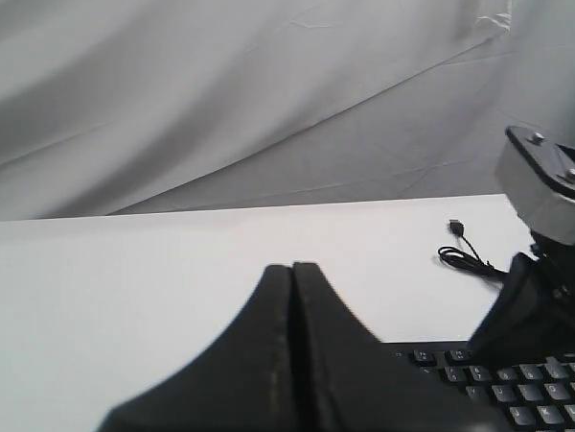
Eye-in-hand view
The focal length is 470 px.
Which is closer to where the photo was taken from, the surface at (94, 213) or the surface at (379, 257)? the surface at (379, 257)
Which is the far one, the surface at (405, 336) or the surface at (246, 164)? the surface at (246, 164)
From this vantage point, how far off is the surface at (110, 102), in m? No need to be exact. ~0.70 meters
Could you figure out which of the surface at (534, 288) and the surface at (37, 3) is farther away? the surface at (37, 3)
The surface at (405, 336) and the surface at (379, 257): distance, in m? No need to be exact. ~0.09 meters
